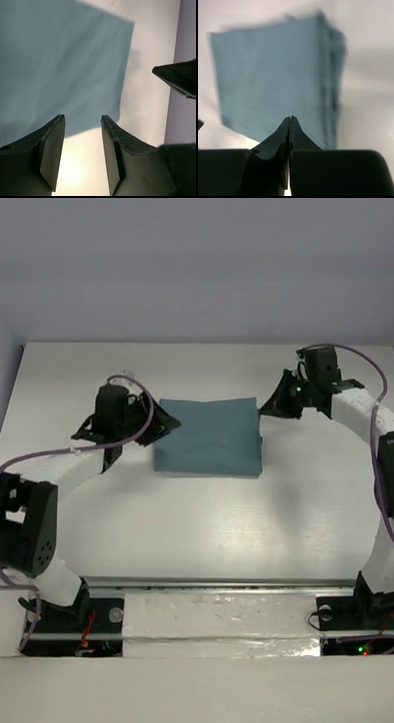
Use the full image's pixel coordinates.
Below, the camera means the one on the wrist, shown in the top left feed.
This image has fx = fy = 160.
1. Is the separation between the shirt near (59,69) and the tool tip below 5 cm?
No.
